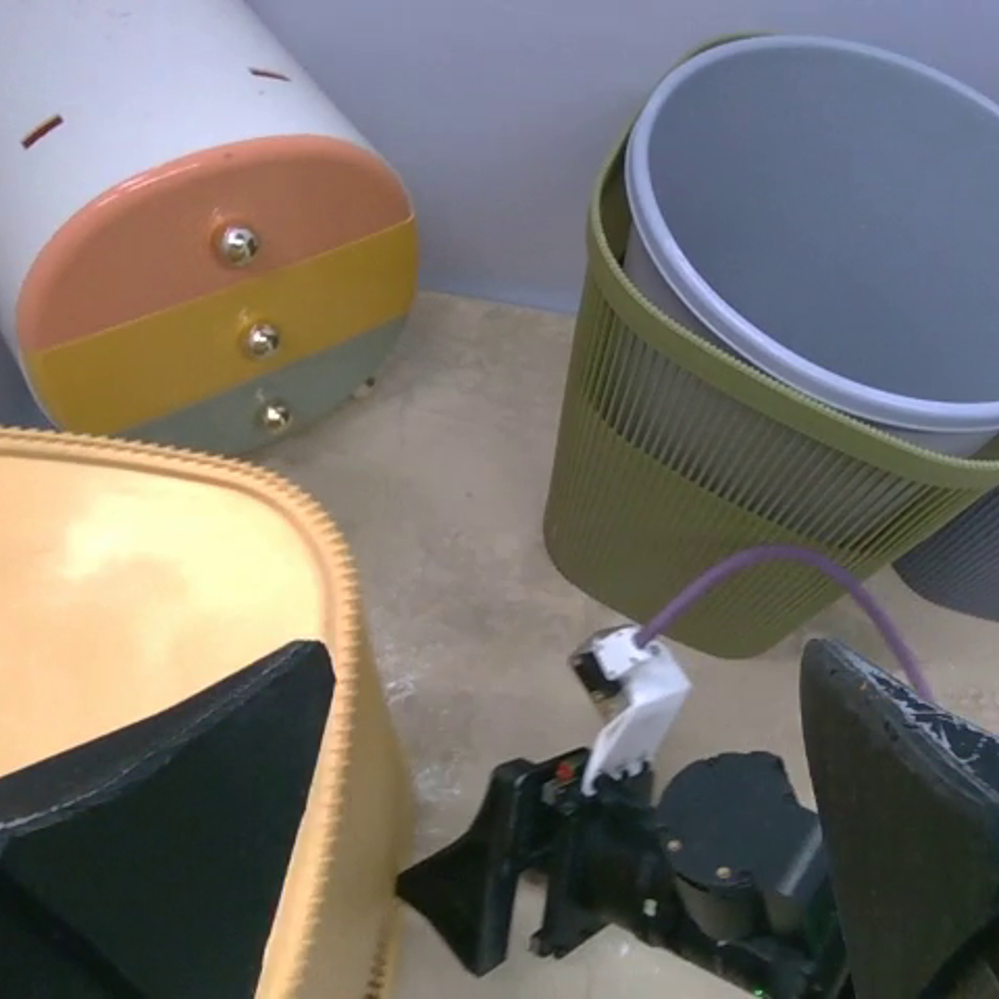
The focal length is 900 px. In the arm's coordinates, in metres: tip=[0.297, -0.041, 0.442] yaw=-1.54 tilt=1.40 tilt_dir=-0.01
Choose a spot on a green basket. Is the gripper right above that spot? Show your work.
Green basket: at (708, 467)
Spot straight below the gripper: (449, 923)
Offset right in the picture ≈ 0.100 m
Offset up in the picture ≈ 0.194 m
Picture right, in the arm's axes = (cos(yaw), sin(yaw)) = (cos(-1.54), sin(-1.54)) = (0.031, -1.000)
Picture up, in the arm's axes = (-sin(yaw), cos(yaw)) = (1.000, 0.031)
Move = offset right × picture right + offset up × picture up = 0.100 × (0.031, -1.000) + 0.194 × (1.000, 0.031) = (0.197, -0.094) m
Target = tip + move = (0.297, -0.041) + (0.197, -0.094) = (0.494, -0.135) m
Distance to move = √(0.197² + (-0.094)²) = 0.218 m
Lined up (within 0.02 m)? 0.218 ≥ 0.02, so no
